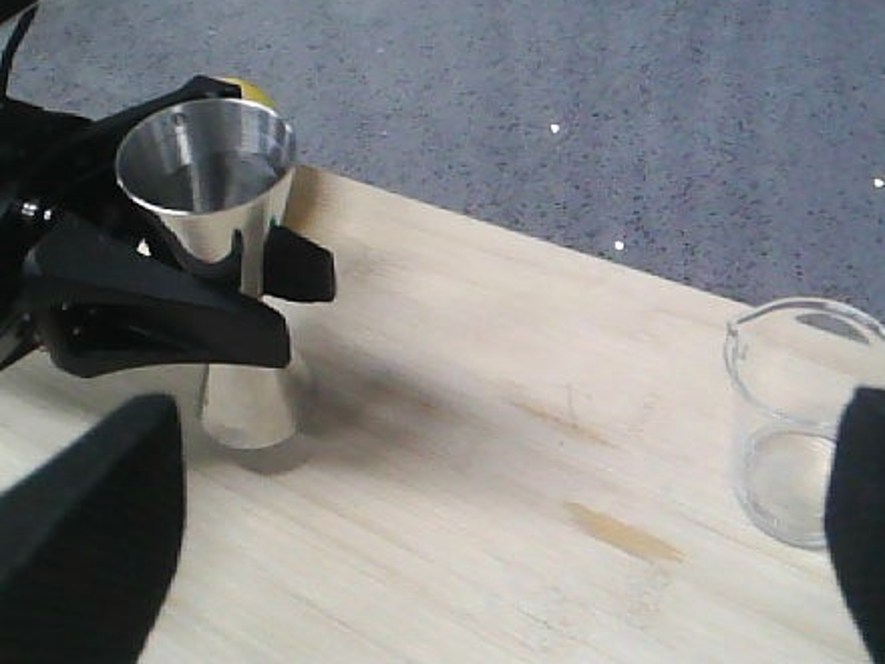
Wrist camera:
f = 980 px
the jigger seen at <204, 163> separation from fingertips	0.20m
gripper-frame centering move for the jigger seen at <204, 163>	left: 0.09m / down: 0.02m
